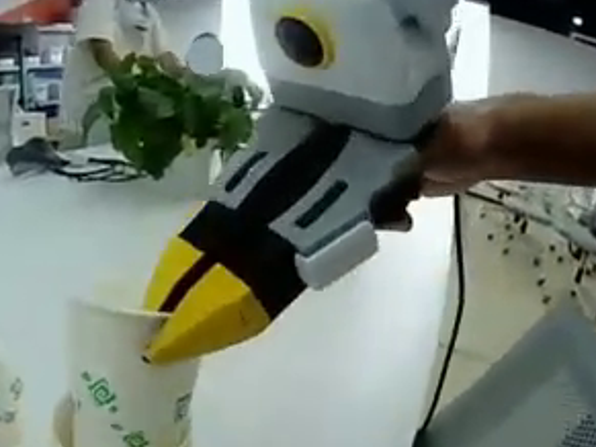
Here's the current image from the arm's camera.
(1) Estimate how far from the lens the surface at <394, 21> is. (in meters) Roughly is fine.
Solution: 0.14 m
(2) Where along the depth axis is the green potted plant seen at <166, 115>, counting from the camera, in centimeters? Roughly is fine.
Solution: 76 cm
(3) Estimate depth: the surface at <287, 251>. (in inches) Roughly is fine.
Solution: 6 in
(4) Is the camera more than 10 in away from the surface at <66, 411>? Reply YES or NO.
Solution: NO
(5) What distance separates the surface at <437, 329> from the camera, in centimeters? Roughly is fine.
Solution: 53 cm
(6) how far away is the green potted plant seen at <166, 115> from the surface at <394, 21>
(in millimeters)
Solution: 681 mm
